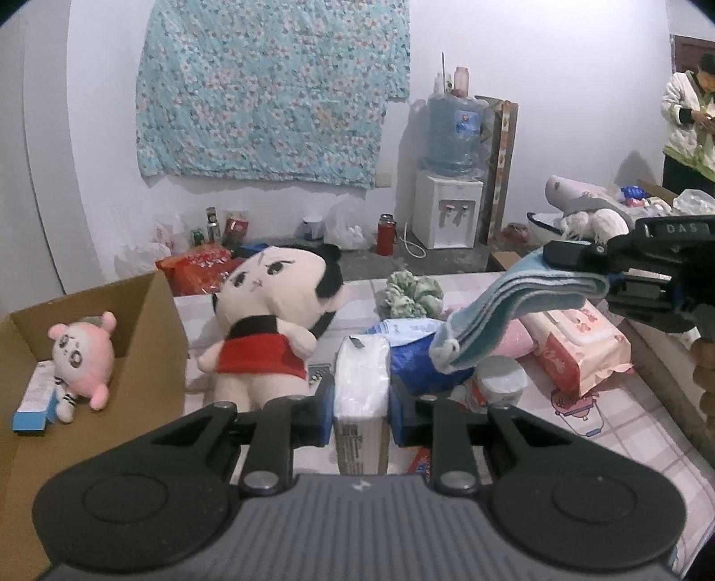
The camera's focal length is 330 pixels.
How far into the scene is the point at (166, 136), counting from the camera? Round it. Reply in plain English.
It's about 1.3 m away.

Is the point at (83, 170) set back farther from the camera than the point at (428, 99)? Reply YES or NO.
NO.

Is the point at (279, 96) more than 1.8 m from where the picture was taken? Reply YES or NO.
NO.

